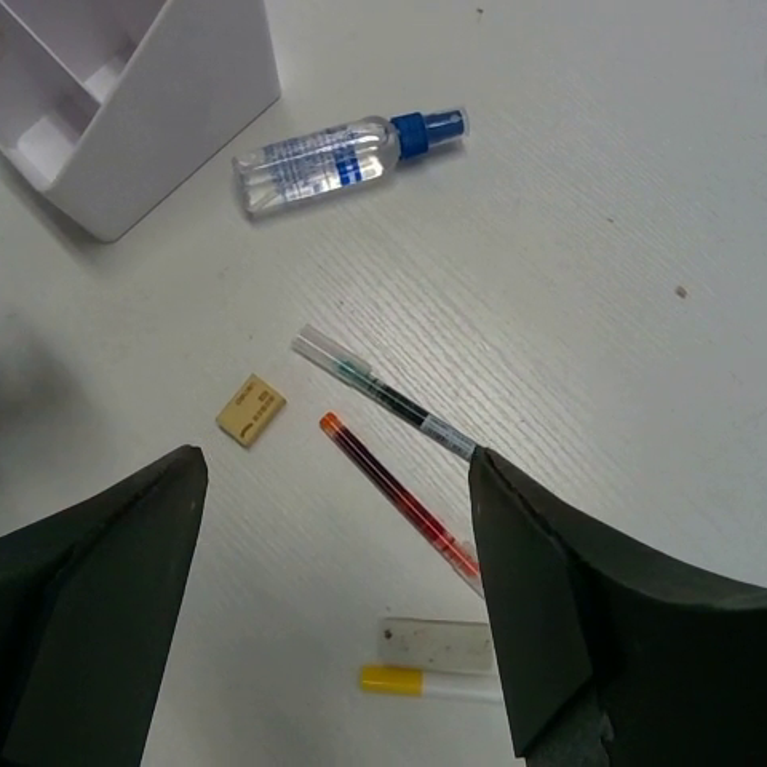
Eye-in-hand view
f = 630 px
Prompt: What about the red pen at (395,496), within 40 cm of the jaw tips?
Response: Yes

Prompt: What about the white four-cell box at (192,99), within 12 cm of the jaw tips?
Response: No

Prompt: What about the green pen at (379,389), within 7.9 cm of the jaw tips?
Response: No

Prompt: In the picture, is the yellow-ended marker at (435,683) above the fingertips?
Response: No

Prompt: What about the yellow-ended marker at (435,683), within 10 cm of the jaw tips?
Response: No

